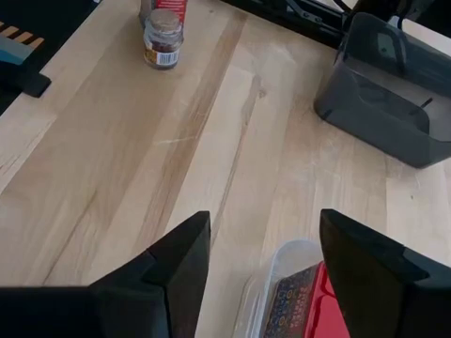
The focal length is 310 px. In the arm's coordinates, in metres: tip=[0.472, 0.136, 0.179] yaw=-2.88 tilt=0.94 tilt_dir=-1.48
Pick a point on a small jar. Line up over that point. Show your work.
Small jar: at (163, 33)
Where the gripper would land: (197, 300)
Gap right in the image ≈ -0.064 m
Gap up in the image ≈ 0.252 m
Image right, in the arm's axes = (cos(yaw), sin(yaw)) = (cos(-2.88), sin(-2.88)) = (-0.966, -0.259)
Image up, in the arm's axes = (-sin(yaw), cos(yaw)) = (0.259, -0.966)
Move = gap right × image right + gap up × image up = -0.064 × (-0.966, -0.259) + 0.252 × (0.259, -0.966) = (0.127, -0.227) m
Goal = tip + move = (0.472, 0.136) + (0.127, -0.227) = (0.599, -0.091) m
Distance to move = √(0.127² + (-0.227)²) = 0.260 m
Lined up before the move (within 0.02 m)? 0.260 ≥ 0.02, so no
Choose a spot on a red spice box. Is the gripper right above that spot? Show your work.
Red spice box: at (304, 314)
Where the gripper would land: (197, 300)
Gap right in the image ≈ 0.069 m
Gap up in the image ≈ -0.015 m
Image right, in the arm's axes = (cos(yaw), sin(yaw)) = (cos(-2.88), sin(-2.88)) = (-0.966, -0.259)
Image up, in the arm's axes = (-sin(yaw), cos(yaw)) = (0.259, -0.966)
Move = gap right × image right + gap up × image up = 0.069 × (-0.966, -0.259) + (-0.015) × (0.259, -0.966) = (-0.071, -0.003) m
Goal = tip + move = (0.472, 0.136) + (-0.071, -0.003) = (0.401, 0.133) m
Distance to move = √((-0.071)² + (-0.003)²) = 0.071 m
Lined up (within 0.02 m)? 0.071 ≥ 0.02, so no
